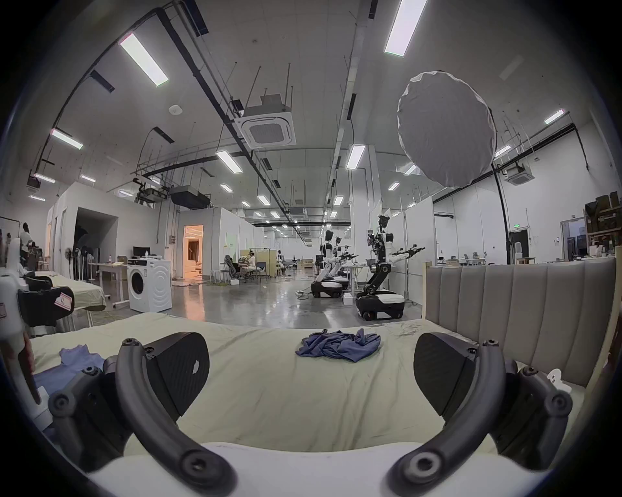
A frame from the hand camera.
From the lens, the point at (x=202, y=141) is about 5321 mm away.
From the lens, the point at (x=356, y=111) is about 4418 mm away.
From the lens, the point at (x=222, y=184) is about 7650 mm away.
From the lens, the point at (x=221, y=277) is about 6609 mm away.
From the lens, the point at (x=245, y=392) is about 416 mm away.
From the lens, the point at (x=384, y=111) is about 4197 mm away.
